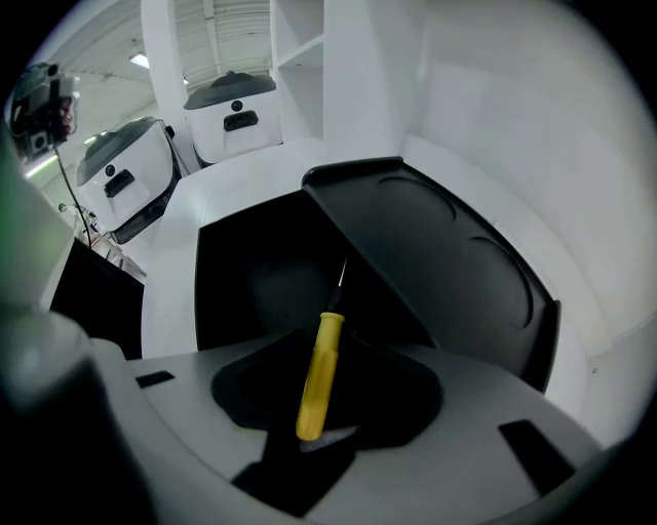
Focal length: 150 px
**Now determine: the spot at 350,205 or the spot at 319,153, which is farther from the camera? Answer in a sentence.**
That would be the spot at 319,153.

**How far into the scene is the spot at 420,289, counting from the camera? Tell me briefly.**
About 7.2 cm from the camera.

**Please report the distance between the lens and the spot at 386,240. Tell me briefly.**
Close to 9.0 cm.

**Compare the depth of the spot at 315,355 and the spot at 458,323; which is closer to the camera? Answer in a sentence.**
The spot at 458,323 is nearer.

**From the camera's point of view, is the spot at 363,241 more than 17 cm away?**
no

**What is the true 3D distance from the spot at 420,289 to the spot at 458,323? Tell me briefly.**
Roughly 2.6 cm.

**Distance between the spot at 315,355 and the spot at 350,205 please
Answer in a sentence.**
My estimate is 10.8 cm.

